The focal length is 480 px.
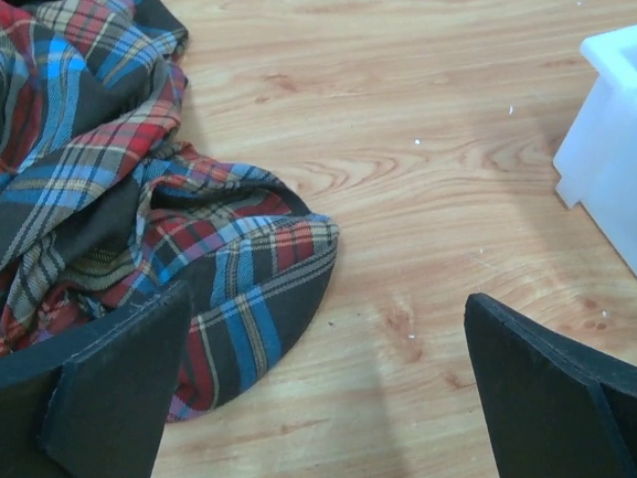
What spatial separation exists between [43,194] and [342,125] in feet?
0.55

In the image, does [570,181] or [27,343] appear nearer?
[27,343]

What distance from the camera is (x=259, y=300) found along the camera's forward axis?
0.21m

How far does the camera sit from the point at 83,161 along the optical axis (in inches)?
7.77

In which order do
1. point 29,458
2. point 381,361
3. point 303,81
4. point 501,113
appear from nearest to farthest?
point 29,458 → point 381,361 → point 501,113 → point 303,81

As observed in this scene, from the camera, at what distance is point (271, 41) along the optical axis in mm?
334

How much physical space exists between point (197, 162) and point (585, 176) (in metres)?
0.19

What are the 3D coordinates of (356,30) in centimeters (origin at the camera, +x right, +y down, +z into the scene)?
(2.7, -14.8, 33.6)

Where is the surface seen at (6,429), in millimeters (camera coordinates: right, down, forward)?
(-43, 27, 67)

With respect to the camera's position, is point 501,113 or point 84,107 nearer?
point 84,107

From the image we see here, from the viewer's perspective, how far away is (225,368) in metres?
0.20

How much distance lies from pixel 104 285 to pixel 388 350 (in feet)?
0.42

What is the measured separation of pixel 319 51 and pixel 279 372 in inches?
8.64

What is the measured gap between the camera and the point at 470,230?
0.25 metres

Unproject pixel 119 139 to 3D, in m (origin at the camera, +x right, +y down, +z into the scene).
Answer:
(-0.087, -0.043, 0.209)

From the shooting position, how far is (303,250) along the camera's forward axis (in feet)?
0.71

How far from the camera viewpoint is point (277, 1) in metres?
0.36

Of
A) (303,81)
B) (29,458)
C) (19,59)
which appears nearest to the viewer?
(29,458)

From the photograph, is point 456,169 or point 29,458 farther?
point 456,169

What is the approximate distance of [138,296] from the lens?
0.682 ft

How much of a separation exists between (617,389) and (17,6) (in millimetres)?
331

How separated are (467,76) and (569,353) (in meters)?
0.25

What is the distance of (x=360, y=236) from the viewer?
0.25 m
